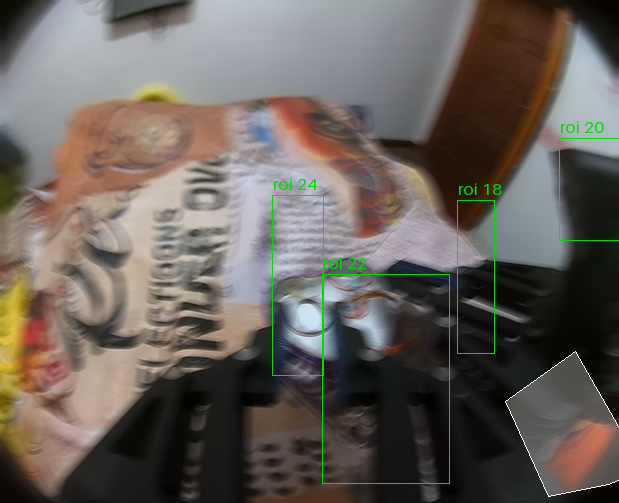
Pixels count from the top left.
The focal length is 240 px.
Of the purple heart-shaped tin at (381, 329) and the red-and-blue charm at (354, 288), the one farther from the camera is the red-and-blue charm.
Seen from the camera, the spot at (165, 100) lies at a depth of 84.4 cm.
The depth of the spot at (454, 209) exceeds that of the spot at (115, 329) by 135.5 cm.
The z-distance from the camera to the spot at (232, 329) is 16.9 cm.
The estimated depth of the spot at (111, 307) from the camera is 14.2 cm.
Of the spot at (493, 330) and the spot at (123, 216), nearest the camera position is the spot at (493, 330).
